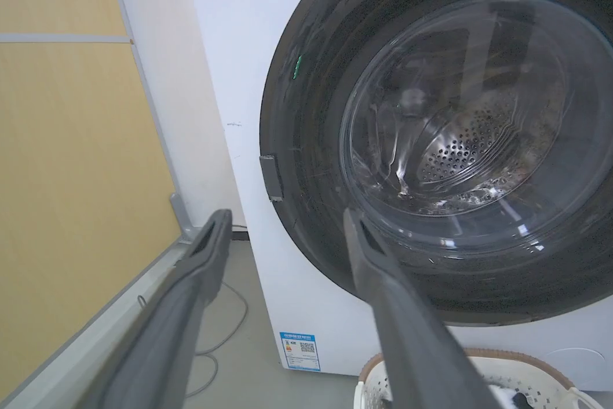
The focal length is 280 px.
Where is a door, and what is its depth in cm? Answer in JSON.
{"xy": [302, 172], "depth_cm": 37.4}
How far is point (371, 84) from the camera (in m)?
0.34
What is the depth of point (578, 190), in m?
0.34
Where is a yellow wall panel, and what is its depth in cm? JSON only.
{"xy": [41, 172], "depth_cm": 65.6}
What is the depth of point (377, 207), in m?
0.42
